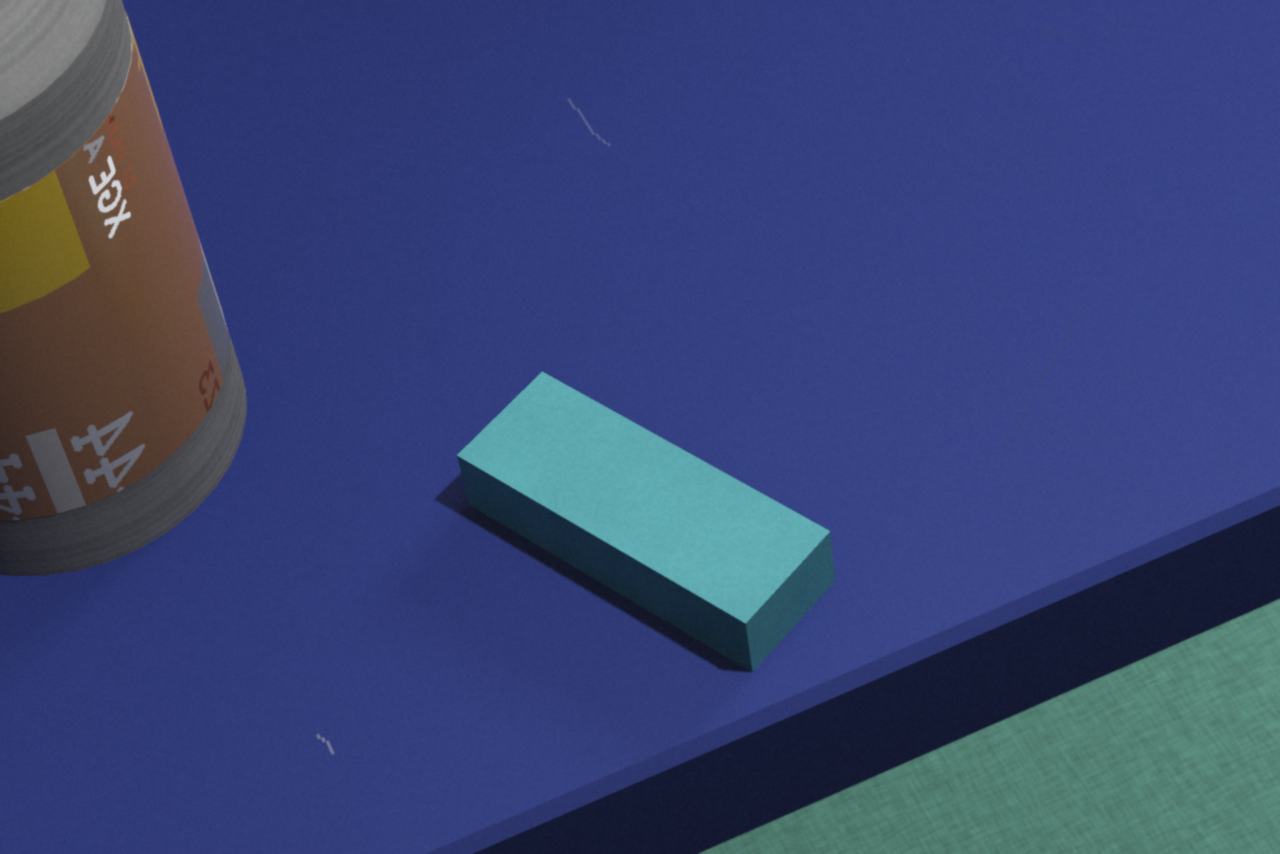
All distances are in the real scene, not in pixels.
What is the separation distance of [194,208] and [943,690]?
0.550 ft

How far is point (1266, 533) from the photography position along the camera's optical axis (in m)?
0.48

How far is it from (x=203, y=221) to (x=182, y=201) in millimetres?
66

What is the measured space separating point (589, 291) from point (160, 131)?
89mm

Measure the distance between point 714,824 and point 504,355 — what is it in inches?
3.61

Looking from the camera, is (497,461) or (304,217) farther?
(304,217)

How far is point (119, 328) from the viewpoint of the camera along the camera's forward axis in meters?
0.46

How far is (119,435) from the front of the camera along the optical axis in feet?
1.56

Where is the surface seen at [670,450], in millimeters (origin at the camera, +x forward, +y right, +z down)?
(478, 5, 4)

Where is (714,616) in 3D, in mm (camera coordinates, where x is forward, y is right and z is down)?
(460, 11, 29)

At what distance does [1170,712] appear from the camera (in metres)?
1.46

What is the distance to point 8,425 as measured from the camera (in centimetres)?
46.4

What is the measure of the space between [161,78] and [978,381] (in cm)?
17.3

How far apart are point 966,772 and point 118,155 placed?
41.32 inches

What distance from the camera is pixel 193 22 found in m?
0.58

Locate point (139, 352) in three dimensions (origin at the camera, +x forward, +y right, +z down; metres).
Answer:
(0.468, -0.078, -0.012)

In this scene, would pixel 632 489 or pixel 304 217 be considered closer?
pixel 632 489

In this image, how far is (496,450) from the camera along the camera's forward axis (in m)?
0.48

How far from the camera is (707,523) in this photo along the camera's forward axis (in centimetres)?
46.8

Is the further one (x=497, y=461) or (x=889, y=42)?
(x=889, y=42)

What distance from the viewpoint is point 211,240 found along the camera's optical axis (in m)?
0.54
